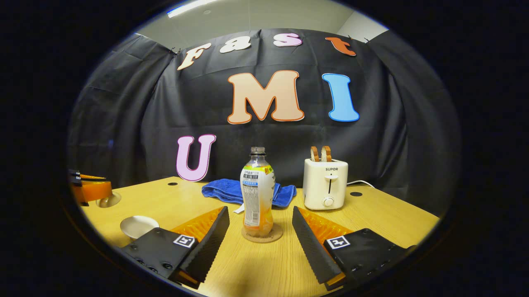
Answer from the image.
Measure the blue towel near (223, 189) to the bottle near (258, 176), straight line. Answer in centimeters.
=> About 34.4 cm.
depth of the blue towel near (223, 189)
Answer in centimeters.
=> About 49.6 cm.
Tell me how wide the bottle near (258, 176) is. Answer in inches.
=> About 2.2 in.
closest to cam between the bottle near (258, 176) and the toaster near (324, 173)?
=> The bottle.
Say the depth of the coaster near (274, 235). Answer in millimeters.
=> About 245 mm.
